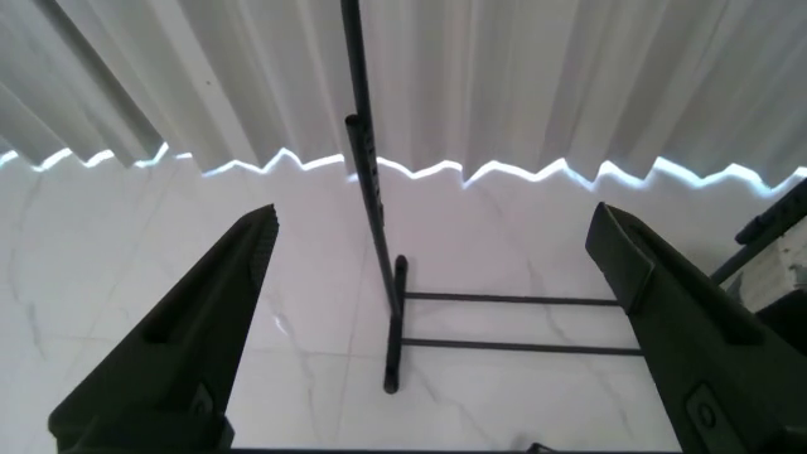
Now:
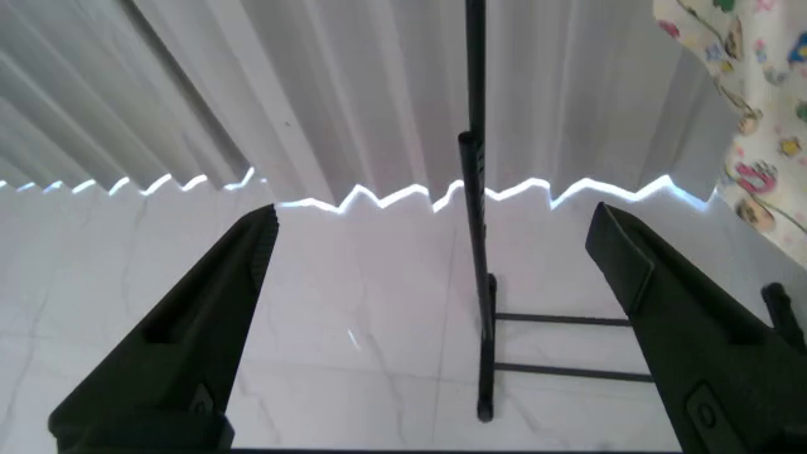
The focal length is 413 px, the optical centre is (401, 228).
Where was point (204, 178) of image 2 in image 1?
[111, 154]
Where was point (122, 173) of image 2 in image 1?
[9, 147]
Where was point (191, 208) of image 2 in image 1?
[97, 186]
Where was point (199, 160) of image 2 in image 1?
[105, 135]
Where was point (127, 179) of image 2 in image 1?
[15, 154]
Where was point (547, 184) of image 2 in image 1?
[460, 166]
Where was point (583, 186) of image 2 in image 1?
[491, 167]
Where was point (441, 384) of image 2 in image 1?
[352, 359]
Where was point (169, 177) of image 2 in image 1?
[68, 152]
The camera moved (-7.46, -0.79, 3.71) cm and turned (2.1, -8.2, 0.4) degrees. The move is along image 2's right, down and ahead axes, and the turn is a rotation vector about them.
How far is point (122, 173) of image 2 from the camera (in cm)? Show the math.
Same point in image 1: (9, 147)
Lens distortion: small
With the camera's turn undone = (9, 147) rotated by (-2.1, 8.2, -0.4) degrees = (110, 173)
Disparity in x = 110 - 122 = -12 px
Pixels from centre = 110 - 401 = -291 px
Depth = (focal length * move right - pixels from centre * move ahead) / disparity = (413 * (-7.46) - (-291) * 3.71) / (-12) = (-3080.98 - (-1079.61)) / (-12) = -2001.37 / (-12) = 166.8 cm
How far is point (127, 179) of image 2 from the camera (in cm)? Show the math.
Same point in image 1: (15, 154)
Lens distortion: small
With the camera's turn undone = (15, 154) rotated by (-2.1, 8.2, -0.4) degrees = (115, 179)
Disparity in x = 115 - 127 = -12 px
Pixels from centre = 115 - 401 = -286 px
Depth = (focal length * move right - pixels from centre * move ahead) / disparity = (413 * (-7.46) - (-286) * 3.71) / (-12) = (-3080.98 - (-1061.06)) / (-12) = -2019.92 / (-12) = 168.3 cm
